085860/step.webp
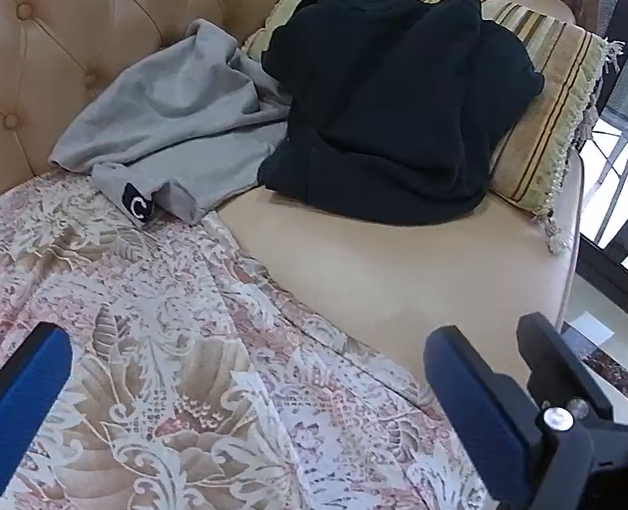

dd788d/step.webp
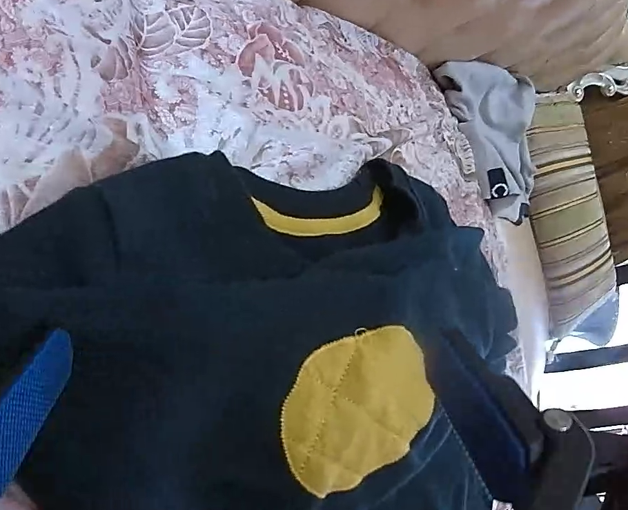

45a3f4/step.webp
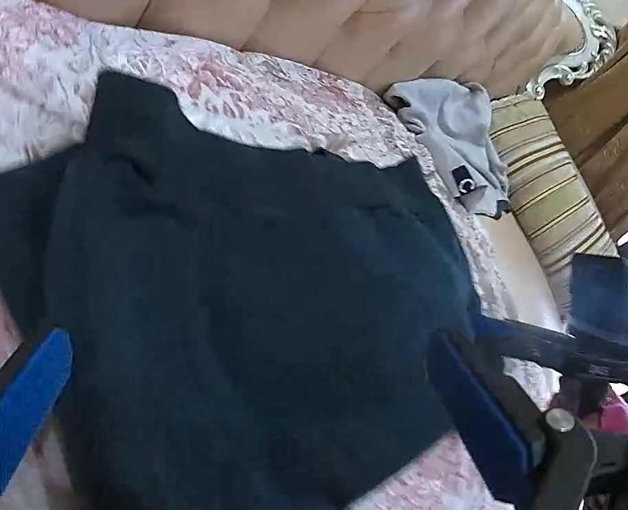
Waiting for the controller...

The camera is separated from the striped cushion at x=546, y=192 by 87.7 cm.
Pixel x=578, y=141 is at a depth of 117.6 cm.
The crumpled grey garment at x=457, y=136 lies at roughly 71.9 cm from the camera.
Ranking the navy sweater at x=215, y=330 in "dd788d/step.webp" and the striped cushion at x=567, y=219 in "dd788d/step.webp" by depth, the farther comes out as the striped cushion.
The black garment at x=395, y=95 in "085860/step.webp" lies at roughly 42.9 cm from the camera.
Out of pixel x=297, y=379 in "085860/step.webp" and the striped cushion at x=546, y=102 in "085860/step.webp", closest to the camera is pixel x=297, y=379 in "085860/step.webp".
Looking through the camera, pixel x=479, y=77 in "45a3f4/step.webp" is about 79.5 cm away.
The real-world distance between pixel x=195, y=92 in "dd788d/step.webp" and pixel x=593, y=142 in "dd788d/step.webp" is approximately 133.5 cm.
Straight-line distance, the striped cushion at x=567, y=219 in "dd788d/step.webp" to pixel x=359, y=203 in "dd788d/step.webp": 80.1 cm.
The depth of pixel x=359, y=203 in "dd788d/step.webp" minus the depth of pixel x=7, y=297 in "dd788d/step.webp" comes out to 15.2 cm.
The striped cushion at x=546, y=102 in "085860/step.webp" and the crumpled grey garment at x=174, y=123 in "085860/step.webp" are 48.1 cm apart.
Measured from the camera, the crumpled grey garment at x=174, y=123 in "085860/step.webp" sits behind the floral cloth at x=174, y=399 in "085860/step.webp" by 22.3 cm.
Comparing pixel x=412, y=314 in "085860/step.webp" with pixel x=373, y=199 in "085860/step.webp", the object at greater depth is pixel x=373, y=199 in "085860/step.webp".
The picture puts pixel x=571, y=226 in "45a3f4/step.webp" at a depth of 86.3 cm.
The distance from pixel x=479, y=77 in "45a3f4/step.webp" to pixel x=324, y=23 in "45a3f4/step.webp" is 50.4 cm.
